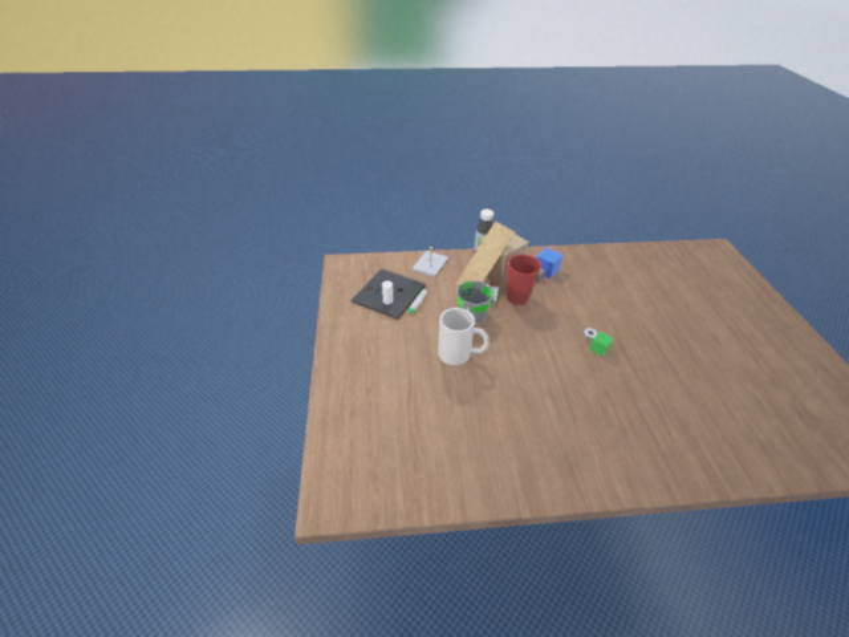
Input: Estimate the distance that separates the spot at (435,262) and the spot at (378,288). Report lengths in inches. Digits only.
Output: 7.2
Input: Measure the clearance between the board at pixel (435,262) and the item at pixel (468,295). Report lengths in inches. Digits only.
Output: 4.9
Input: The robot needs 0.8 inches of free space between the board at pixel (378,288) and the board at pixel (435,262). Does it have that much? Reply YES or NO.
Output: YES
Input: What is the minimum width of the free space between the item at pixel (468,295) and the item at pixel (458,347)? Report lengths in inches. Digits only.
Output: 0.8
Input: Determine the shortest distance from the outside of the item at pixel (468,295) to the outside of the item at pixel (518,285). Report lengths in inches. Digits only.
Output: 2.1
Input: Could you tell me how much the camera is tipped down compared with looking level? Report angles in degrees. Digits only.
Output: 44
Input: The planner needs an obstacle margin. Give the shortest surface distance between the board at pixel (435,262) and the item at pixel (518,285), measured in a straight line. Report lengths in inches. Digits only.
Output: 7.4
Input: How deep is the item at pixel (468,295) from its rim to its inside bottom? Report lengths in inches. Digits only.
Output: 2.5
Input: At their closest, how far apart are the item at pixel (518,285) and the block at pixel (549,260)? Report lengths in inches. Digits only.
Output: 3.4
